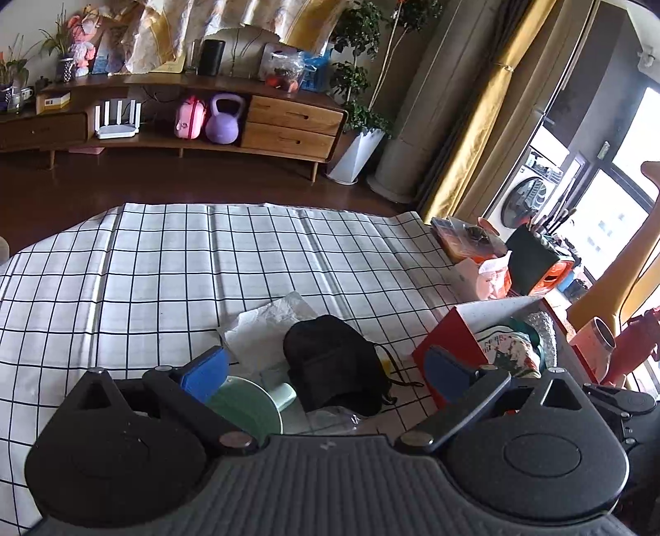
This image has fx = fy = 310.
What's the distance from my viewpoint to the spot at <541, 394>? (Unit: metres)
0.067 metres.
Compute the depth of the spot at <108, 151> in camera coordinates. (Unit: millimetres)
1324 millimetres.
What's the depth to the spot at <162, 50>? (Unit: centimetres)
107.3 centimetres.
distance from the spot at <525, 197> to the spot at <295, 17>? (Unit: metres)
1.876 metres.
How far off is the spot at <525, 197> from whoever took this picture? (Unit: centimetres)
182.4 centimetres.
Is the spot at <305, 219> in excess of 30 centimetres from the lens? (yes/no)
Yes.
